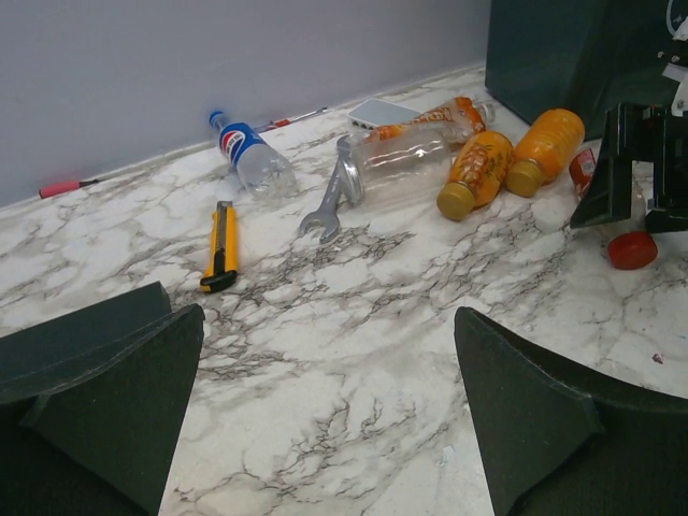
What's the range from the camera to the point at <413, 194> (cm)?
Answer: 53.8
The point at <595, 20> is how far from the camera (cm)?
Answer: 45.5
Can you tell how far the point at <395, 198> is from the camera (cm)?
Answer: 53.5
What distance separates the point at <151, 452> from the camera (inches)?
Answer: 4.3
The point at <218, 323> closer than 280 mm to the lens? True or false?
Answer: false
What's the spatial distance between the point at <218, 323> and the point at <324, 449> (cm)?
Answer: 17.0
